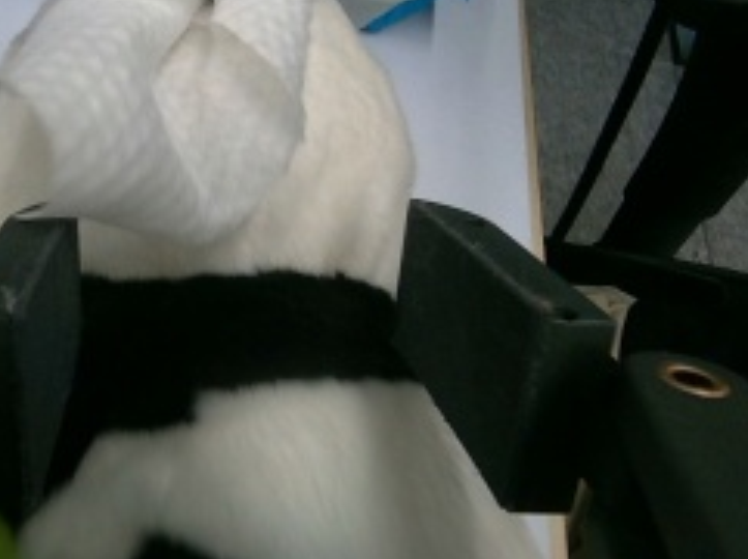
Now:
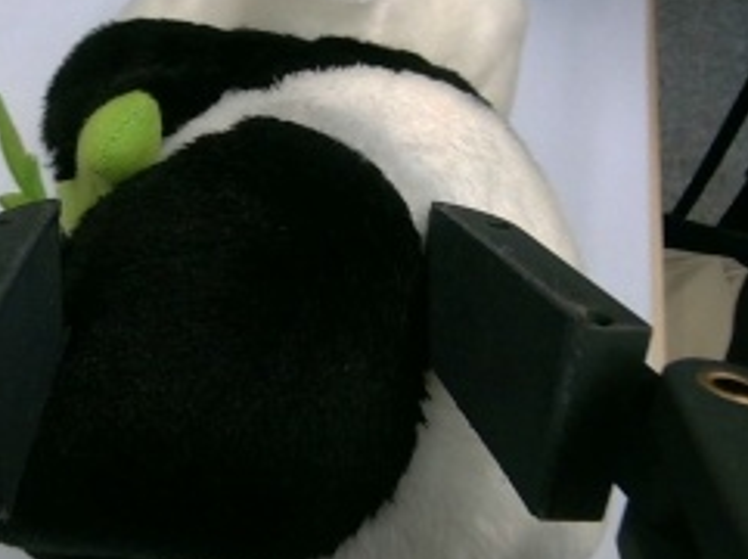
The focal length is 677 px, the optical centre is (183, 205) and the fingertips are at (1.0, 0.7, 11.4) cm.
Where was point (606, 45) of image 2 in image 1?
[485, 80]
